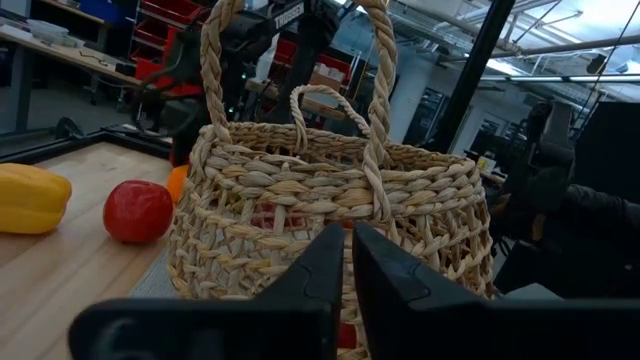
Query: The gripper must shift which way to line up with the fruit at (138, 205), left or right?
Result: The answer is left.
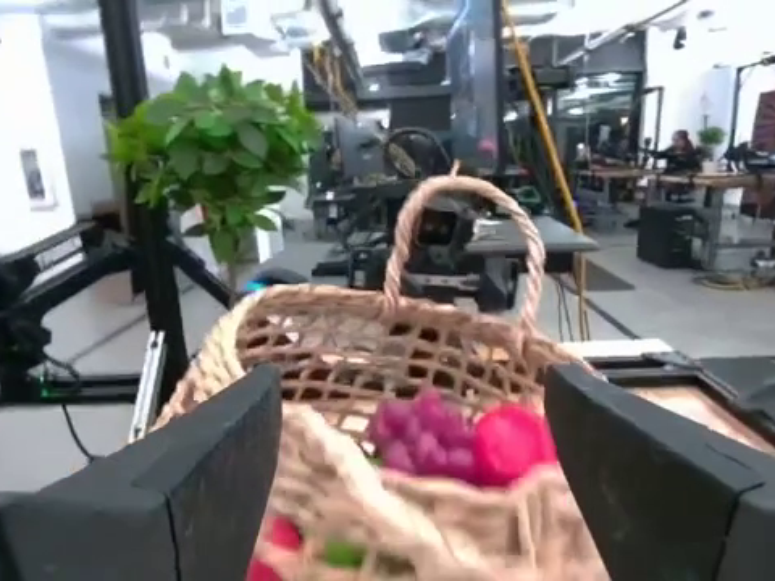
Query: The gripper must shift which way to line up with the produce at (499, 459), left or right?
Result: The answer is right.
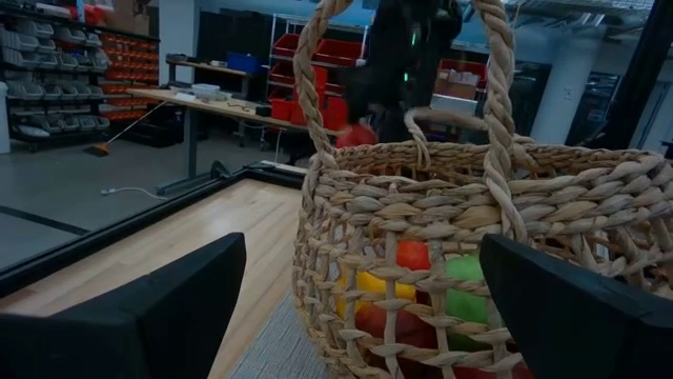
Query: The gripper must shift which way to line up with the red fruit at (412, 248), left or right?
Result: The answer is right.
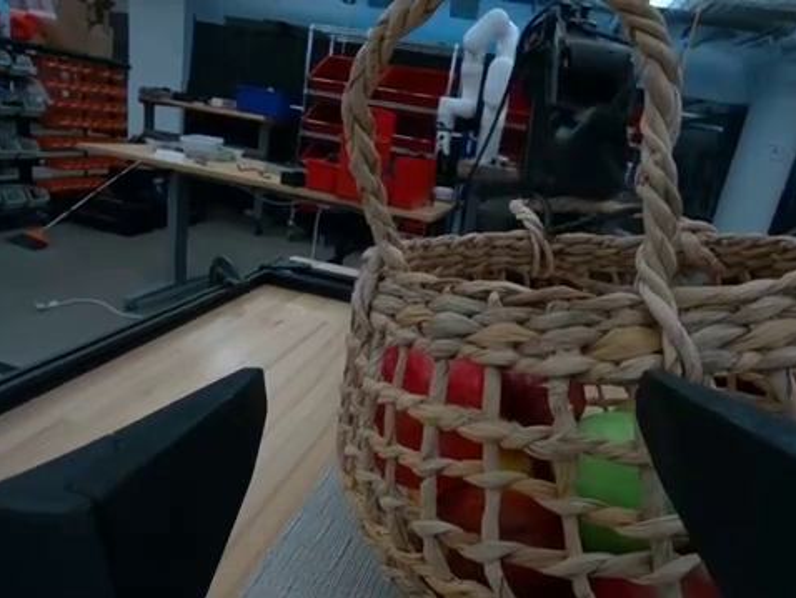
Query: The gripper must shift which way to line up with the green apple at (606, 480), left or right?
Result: The answer is right.
